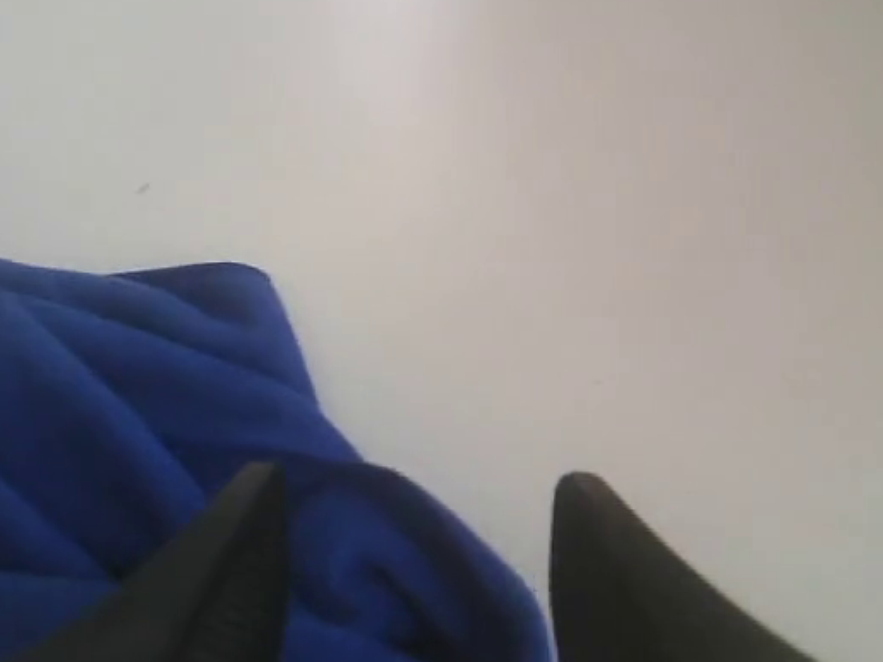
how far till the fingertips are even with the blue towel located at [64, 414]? Around 10.7 centimetres to go.
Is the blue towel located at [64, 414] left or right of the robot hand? Pretty sure it's left.
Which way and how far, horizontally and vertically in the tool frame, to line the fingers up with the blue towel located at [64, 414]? Move 9.6 centimetres to the left and 3.7 centimetres down.
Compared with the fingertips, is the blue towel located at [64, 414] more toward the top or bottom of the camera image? The blue towel located at [64, 414] is nearer the top of the camera image than the fingertips.
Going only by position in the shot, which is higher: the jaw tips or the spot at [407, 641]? In the shot, the jaw tips appear higher than the spot at [407, 641].
